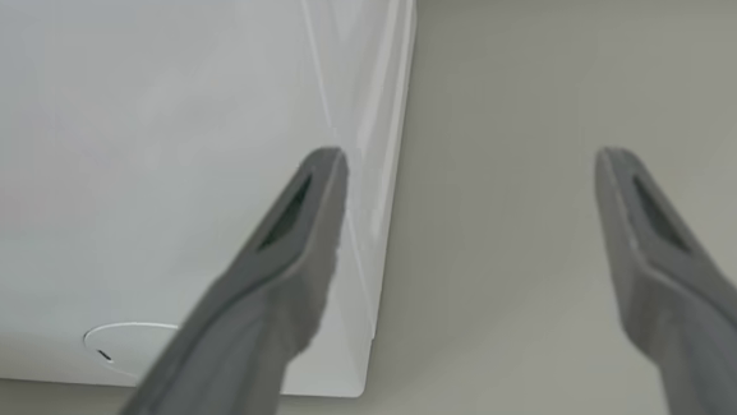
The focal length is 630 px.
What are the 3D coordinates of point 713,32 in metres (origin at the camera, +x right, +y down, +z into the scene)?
(0.424, -0.214, 0.710)

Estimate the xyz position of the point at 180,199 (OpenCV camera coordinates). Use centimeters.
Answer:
(-8.1, -0.4, 29.1)

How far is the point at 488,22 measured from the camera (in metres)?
0.769

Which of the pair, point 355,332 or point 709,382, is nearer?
point 709,382

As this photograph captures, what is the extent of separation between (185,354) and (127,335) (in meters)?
0.367

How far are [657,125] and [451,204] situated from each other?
24.3 centimetres

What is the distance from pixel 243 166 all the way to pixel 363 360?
0.238 meters

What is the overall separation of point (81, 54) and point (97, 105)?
0.026m

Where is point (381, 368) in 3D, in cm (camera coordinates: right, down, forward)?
(1.1, 12.5, 51.6)

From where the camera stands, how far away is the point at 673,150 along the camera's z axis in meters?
0.610

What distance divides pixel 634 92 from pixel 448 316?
1.118ft

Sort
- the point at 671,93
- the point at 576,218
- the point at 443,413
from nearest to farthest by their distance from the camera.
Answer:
the point at 443,413, the point at 576,218, the point at 671,93

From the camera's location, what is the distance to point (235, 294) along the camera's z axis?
0.280 feet

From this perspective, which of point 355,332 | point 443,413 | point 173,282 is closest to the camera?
point 173,282

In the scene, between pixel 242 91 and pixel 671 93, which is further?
pixel 671 93

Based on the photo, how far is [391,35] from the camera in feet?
1.775

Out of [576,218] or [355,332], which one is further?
[576,218]

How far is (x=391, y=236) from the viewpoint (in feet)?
1.941

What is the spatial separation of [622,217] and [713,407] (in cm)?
3.1

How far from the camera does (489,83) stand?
27.60 inches

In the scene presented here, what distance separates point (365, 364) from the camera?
1.571 ft

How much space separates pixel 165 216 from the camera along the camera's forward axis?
0.303 m

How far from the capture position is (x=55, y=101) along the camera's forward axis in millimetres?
248
